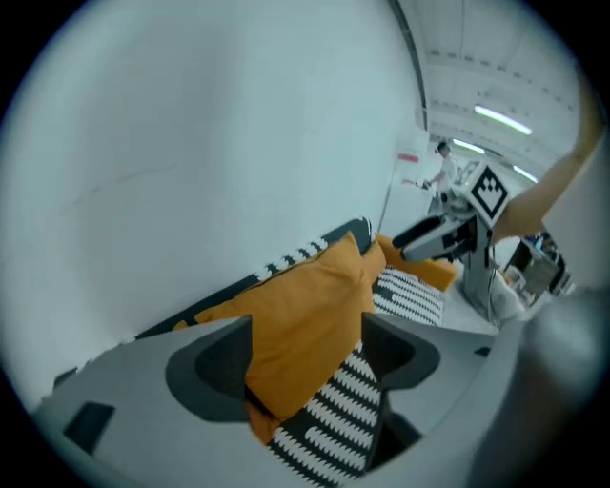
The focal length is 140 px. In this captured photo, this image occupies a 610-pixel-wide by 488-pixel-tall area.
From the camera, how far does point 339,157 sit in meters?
0.49

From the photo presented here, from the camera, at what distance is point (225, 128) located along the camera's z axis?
20.5 centimetres

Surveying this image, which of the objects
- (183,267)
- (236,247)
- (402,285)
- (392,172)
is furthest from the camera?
(392,172)

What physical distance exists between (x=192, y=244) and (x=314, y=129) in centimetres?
43.4

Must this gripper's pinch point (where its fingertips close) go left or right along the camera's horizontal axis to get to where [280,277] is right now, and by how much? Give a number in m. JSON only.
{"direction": "left", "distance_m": 0.072}

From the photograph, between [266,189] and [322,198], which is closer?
[266,189]

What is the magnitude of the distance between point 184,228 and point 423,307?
96.7cm

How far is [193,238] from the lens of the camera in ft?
0.80

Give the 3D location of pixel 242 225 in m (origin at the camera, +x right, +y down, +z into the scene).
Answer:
(-0.149, -0.045, 0.319)

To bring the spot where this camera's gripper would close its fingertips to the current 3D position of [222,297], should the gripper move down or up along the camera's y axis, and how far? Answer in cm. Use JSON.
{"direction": "down", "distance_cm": 7.8}

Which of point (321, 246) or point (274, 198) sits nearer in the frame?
point (274, 198)

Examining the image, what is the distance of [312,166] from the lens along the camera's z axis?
1.348 ft

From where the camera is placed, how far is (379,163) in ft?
2.68

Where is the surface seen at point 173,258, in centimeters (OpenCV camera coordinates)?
(-25.9, 2.8, 22.3)

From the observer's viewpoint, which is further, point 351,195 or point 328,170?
point 351,195

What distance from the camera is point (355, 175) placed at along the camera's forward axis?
626 millimetres

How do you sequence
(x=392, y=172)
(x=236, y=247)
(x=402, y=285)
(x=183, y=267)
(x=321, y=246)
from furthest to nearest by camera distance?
1. (x=392, y=172)
2. (x=402, y=285)
3. (x=321, y=246)
4. (x=236, y=247)
5. (x=183, y=267)

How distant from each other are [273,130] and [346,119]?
1.137 feet

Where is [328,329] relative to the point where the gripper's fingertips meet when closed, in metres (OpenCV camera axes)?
(0.047, 0.158, 0.216)

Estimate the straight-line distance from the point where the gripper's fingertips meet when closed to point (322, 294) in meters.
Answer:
0.26

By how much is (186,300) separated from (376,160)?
42.30 inches

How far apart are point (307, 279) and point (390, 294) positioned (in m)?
0.54

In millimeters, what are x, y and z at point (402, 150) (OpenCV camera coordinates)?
(835, -821, 976)

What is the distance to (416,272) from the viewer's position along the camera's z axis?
738 millimetres

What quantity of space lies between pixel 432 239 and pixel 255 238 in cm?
36.4

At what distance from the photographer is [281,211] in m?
0.39

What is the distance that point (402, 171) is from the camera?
3.466ft
